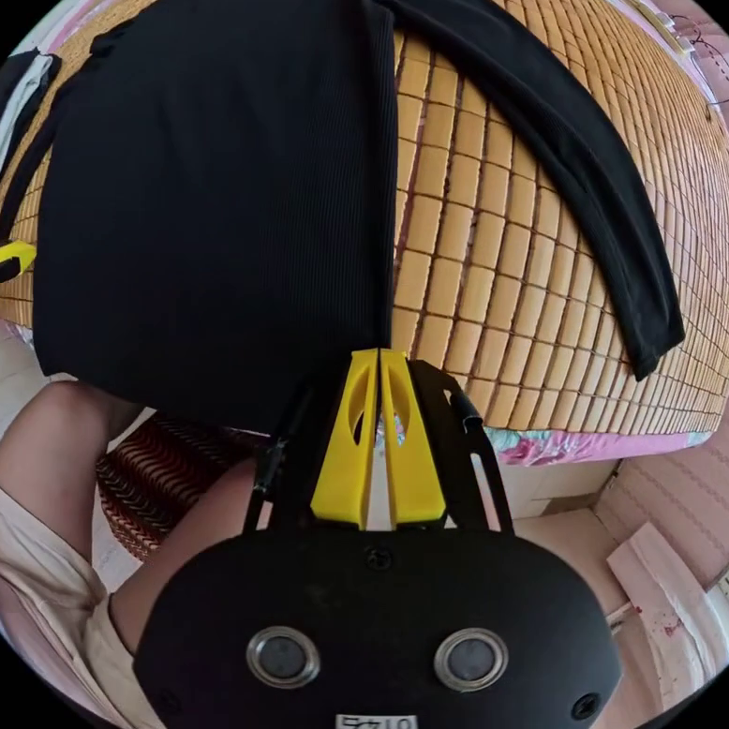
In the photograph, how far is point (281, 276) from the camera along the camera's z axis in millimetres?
229

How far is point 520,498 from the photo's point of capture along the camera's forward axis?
140.6 centimetres

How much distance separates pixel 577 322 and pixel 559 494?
1.891 meters

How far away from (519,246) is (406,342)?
0.155m

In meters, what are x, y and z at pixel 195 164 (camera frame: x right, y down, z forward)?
(-0.178, -0.201, 0.190)

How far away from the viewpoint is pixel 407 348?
25.5 cm

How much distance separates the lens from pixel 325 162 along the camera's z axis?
7.56 inches

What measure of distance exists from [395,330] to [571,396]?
247 mm

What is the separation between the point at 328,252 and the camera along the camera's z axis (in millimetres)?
220

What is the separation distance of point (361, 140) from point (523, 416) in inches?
13.51

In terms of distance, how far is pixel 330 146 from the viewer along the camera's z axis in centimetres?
18.7

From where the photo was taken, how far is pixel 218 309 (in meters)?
0.241

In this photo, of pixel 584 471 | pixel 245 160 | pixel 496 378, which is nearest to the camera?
pixel 245 160

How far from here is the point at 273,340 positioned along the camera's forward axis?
25.0 cm

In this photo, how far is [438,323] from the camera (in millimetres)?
248

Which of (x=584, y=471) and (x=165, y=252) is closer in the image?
(x=165, y=252)

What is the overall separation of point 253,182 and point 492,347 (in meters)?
0.289

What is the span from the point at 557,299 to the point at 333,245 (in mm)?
244

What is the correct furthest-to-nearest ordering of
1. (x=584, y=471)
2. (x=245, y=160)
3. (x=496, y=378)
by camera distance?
(x=584, y=471) → (x=496, y=378) → (x=245, y=160)

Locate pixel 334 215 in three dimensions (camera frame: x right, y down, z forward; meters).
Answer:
(-0.028, -0.130, 0.209)

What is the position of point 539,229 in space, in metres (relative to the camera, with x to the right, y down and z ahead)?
(0.182, -0.141, 0.214)

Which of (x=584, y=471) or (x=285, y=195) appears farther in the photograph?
(x=584, y=471)

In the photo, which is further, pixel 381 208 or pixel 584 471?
pixel 584 471
